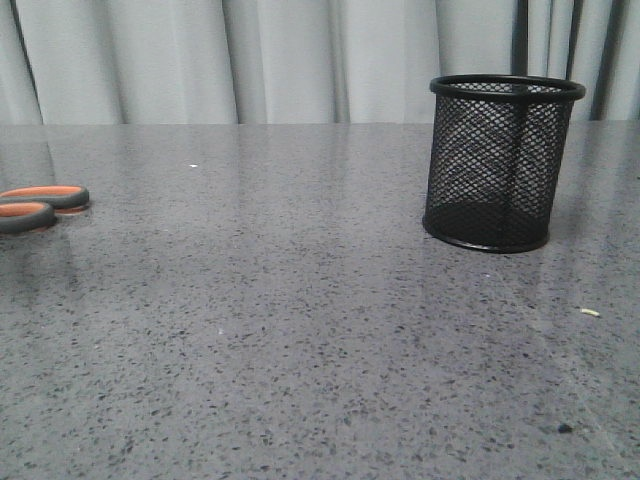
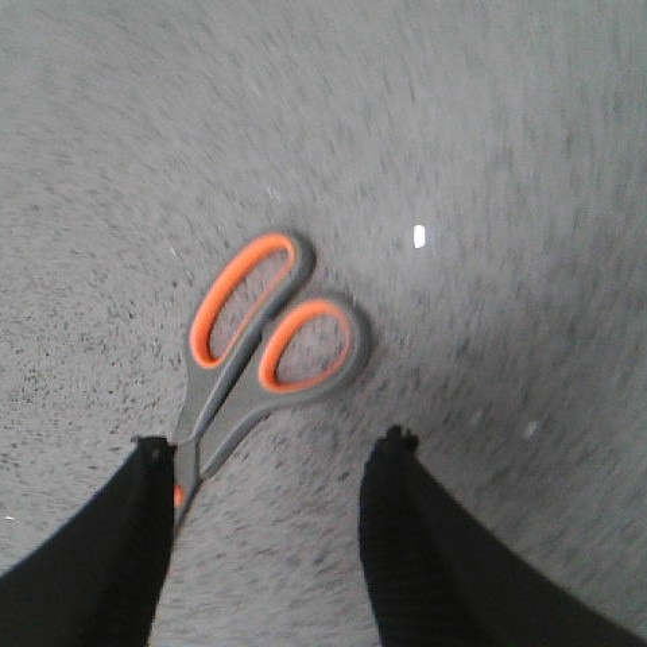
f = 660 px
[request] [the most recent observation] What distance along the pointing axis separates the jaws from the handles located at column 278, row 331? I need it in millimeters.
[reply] 146 millimetres
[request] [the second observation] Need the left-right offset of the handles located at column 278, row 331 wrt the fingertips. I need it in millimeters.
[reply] 6 millimetres to the right
